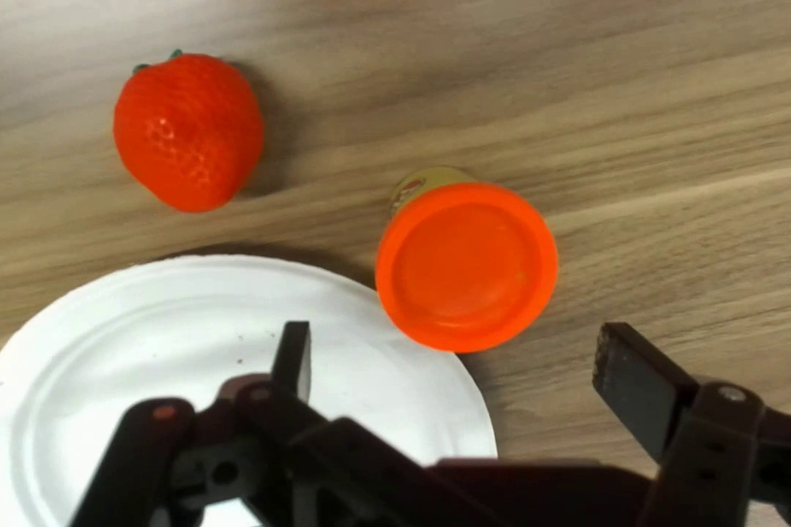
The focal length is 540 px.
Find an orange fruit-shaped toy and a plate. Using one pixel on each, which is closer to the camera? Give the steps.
Orange fruit-shaped toy: pixel (187, 110), depth ≈ 14.7 cm
Plate: pixel (167, 328), depth ≈ 21.3 cm
Compare the depths: 14.7 < 21.3
Answer: orange fruit-shaped toy
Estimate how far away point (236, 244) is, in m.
0.208
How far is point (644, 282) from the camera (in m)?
0.215
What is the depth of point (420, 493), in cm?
7.9
